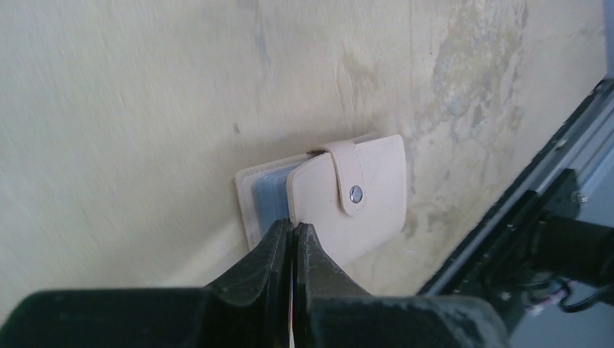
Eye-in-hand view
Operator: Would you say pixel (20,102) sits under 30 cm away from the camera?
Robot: Yes.
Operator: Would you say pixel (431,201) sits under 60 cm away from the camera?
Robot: Yes.
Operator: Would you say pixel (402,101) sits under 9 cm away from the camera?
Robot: No.
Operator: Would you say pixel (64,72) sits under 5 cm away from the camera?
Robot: No.
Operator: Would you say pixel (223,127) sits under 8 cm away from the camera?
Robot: No.
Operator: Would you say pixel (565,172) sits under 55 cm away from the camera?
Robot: Yes.
